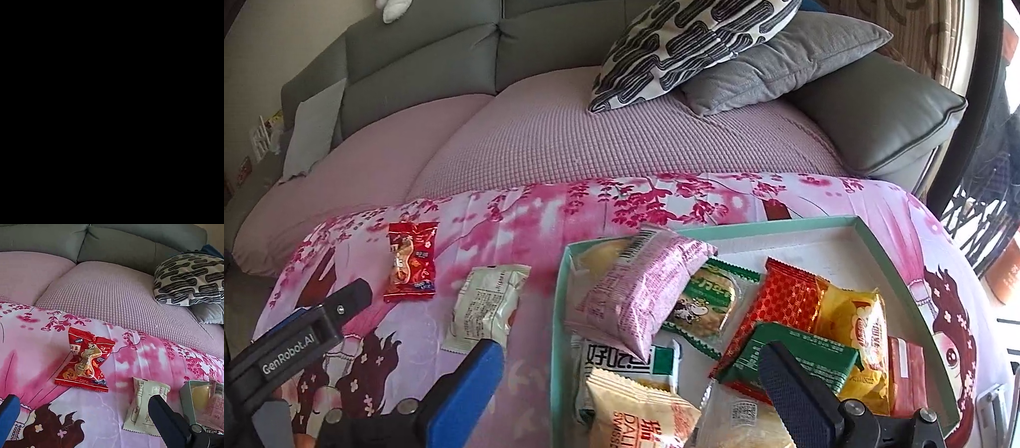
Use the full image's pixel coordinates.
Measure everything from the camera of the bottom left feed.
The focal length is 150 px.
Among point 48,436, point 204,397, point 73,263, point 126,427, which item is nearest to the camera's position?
point 48,436

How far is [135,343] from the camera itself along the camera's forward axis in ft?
0.988

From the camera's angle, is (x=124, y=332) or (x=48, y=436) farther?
(x=124, y=332)

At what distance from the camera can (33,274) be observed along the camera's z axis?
0.489m

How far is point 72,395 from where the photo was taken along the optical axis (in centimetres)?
18.7

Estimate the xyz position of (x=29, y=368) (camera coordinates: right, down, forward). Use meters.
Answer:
(-0.116, 0.045, 0.193)

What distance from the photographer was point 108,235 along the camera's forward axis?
29.01 inches

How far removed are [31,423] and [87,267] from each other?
644mm

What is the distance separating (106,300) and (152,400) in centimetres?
33.3

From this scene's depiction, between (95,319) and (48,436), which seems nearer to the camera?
(48,436)

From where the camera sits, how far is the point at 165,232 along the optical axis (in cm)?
74.9

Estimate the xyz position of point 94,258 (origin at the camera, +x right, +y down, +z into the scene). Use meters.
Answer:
(-0.081, -0.431, 0.769)

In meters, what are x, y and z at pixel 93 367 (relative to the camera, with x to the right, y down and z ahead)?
(-0.025, 0.043, 0.205)

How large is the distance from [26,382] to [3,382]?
3.4 centimetres

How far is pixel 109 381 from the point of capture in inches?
8.72

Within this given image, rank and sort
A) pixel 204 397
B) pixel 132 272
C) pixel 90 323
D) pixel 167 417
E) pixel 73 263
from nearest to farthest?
pixel 167 417, pixel 204 397, pixel 90 323, pixel 132 272, pixel 73 263

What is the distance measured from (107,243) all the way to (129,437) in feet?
2.831

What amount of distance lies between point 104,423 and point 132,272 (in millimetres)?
685

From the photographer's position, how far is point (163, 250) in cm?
75.8

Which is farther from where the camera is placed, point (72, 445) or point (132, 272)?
point (132, 272)

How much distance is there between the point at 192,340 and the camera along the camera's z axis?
0.394 meters

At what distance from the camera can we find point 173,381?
0.257 m

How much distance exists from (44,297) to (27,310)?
11.1 cm
